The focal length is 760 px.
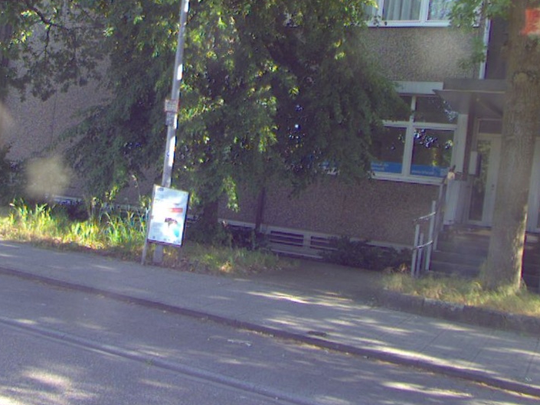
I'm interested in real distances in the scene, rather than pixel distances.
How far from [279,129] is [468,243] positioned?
478 cm

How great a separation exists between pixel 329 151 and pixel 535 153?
4.91 metres

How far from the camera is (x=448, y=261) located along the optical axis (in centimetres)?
1650

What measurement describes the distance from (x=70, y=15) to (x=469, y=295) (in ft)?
41.6

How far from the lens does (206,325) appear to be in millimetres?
8521

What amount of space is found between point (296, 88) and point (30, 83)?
10210mm

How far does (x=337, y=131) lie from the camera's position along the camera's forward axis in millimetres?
15411

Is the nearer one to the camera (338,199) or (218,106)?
(218,106)

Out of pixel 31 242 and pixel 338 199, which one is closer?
pixel 31 242

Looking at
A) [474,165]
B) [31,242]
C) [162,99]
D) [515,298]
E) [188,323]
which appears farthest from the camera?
[474,165]

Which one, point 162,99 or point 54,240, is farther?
point 162,99

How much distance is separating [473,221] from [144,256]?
10438 mm

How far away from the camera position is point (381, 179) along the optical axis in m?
19.9

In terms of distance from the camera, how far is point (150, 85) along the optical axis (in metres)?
14.1

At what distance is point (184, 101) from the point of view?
44.5 feet

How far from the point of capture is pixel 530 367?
8.54m

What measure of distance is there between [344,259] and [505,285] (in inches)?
284

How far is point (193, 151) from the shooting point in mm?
14034

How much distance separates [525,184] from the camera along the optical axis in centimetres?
1113

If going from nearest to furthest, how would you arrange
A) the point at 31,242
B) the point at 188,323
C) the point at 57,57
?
the point at 188,323
the point at 31,242
the point at 57,57

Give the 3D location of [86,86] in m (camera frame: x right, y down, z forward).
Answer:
(-5.41, -3.31, 21.74)

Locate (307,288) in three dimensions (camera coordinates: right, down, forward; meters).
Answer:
(0.54, 1.27, 12.00)

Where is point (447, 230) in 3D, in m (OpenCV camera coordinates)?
(3.78, 0.58, 17.45)
